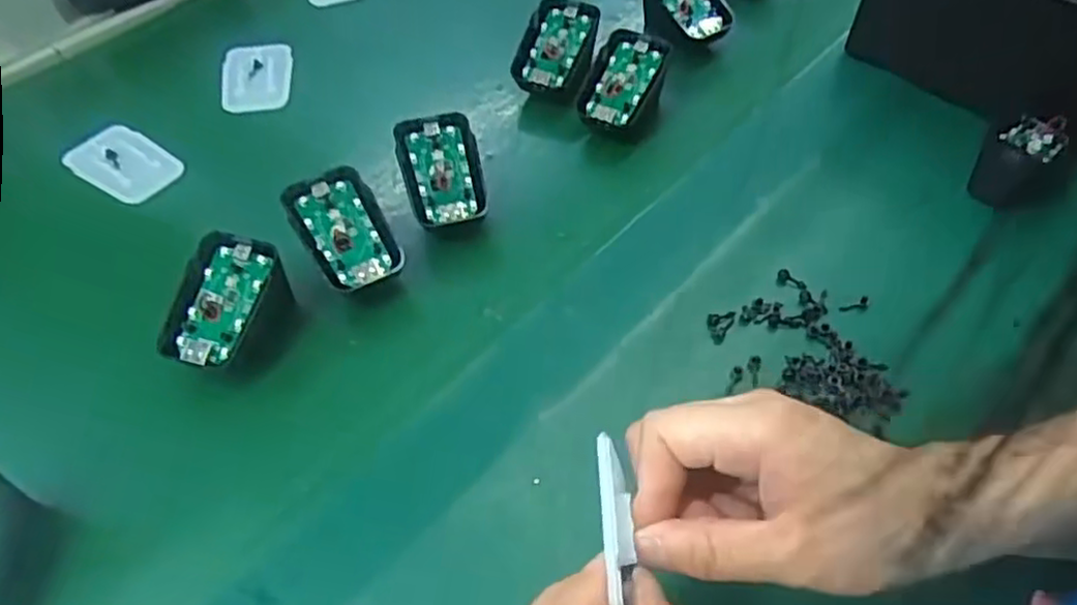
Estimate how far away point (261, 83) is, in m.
0.491
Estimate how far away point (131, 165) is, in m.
0.444
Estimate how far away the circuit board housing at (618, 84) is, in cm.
47.0
